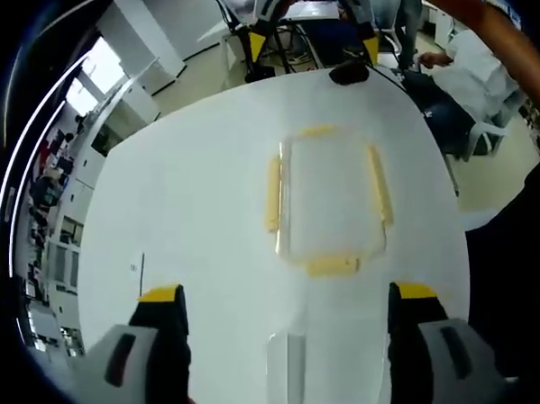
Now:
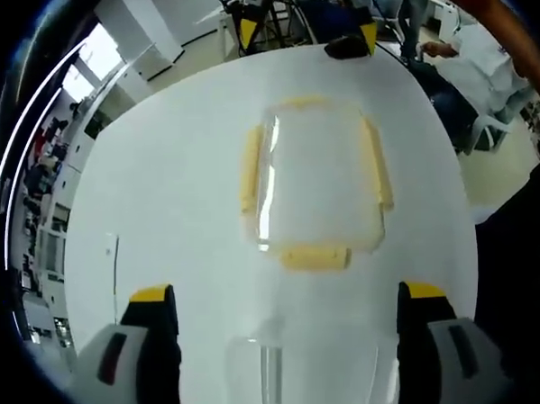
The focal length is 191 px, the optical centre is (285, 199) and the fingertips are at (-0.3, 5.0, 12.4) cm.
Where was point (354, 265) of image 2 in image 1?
[364, 271]
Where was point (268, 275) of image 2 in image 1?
[291, 281]
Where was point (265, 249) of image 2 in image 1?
[287, 259]
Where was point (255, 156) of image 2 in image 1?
[277, 182]
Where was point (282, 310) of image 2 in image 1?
[304, 311]
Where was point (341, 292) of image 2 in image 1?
[353, 293]
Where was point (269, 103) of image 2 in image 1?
[285, 133]
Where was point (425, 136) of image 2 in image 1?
[421, 158]
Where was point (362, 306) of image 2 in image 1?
[372, 306]
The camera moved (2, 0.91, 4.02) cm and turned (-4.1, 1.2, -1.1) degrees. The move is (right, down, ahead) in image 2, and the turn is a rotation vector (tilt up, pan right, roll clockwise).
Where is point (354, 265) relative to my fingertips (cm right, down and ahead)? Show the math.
In image 1: (364, 271)
Lens distortion: too large to triangulate
Estimated depth ≈ 17.1 cm
Right of the camera ≈ 6.9 cm
Down from the camera ≈ 6.6 cm
Offset = (right, down, depth) − fingertips = (6.9, 6.6, 17.1) − (-0.3, 5.0, 12.4) = (7.2, 1.6, 4.7) cm
Is that point where the fingertips would close? no
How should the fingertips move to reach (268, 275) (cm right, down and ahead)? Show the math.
In image 1: (291, 281)
Lens distortion: too large to triangulate
Estimated depth ≈ 18.6 cm
Right of the camera ≈ -1.8 cm
Down from the camera ≈ 8.0 cm
Offset = (right, down, depth) − fingertips = (-1.8, 8.0, 18.6) − (-0.3, 5.0, 12.4) = (-1.5, 3.0, 6.2) cm
Is that point where the fingertips would close? no
